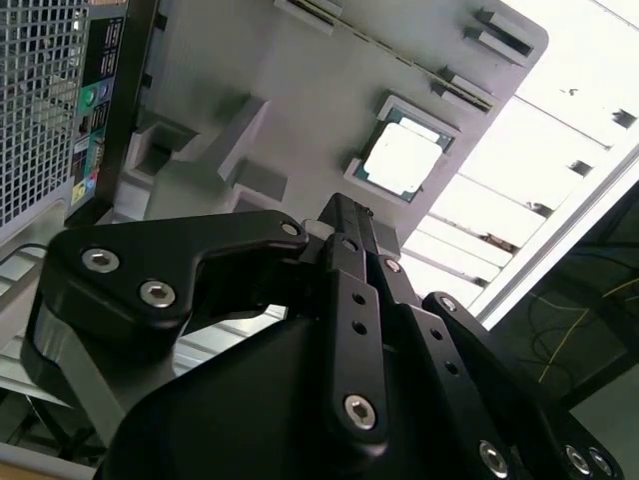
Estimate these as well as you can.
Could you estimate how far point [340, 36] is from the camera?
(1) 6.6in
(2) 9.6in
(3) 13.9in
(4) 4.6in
(2) 9.6in
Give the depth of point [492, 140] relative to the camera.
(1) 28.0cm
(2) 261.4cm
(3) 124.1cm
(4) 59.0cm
(1) 28.0cm
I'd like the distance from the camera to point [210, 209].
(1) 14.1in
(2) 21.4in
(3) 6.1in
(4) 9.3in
(3) 6.1in
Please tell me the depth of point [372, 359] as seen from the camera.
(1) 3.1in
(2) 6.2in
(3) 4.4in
(1) 3.1in
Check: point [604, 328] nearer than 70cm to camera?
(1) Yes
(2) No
(2) No
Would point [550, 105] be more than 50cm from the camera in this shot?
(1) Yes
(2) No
(2) No
